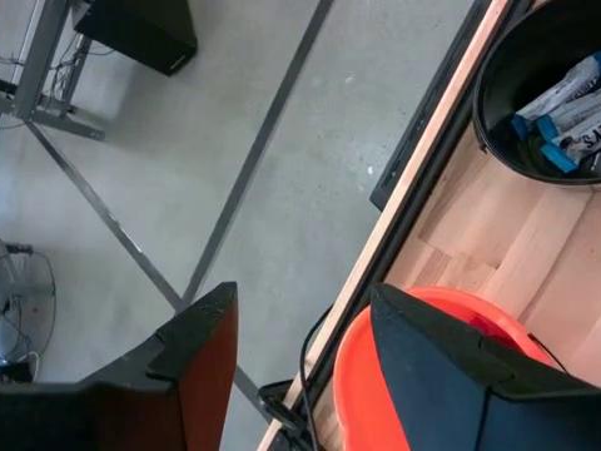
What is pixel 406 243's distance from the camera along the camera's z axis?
47.4cm

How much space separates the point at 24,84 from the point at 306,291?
6.654 ft

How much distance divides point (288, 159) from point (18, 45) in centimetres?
229.0

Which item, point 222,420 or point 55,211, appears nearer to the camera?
point 222,420

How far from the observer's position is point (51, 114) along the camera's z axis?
2437 millimetres

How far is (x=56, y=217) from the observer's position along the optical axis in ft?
9.553

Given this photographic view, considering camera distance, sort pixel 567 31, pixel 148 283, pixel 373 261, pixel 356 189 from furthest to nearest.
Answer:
pixel 148 283, pixel 356 189, pixel 373 261, pixel 567 31

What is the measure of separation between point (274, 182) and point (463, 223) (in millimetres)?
1315

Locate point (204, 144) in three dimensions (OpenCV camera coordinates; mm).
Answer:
(-485, -408, 2019)

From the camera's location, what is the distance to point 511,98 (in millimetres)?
385

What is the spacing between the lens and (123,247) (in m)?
2.335

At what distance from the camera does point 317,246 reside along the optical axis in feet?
5.042

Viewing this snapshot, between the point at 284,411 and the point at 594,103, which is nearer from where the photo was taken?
the point at 594,103

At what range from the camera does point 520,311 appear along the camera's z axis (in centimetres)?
40.1

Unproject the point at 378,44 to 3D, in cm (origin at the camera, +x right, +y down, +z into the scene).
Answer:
(28.2, -66.0, 150.4)

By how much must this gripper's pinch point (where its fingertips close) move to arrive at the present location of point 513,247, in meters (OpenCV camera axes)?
(0.206, 0.001, 0.302)

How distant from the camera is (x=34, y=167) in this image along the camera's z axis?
10.792 ft

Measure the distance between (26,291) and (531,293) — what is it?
3.178 meters

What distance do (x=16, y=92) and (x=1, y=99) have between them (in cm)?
9.8

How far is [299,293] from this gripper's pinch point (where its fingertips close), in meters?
1.464

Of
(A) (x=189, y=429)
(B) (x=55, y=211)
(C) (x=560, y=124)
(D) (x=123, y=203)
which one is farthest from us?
(B) (x=55, y=211)

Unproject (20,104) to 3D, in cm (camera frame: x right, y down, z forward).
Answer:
(-163.2, -70.7, 223.2)

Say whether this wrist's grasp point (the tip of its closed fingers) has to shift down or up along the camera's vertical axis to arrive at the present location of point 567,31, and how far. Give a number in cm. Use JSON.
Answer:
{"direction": "up", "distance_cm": 17.8}

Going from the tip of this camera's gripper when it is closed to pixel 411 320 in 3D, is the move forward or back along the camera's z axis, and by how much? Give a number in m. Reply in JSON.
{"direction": "back", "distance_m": 0.026}

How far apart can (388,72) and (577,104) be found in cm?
117.2

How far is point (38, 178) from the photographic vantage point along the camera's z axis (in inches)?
126.33

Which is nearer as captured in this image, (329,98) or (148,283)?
(329,98)
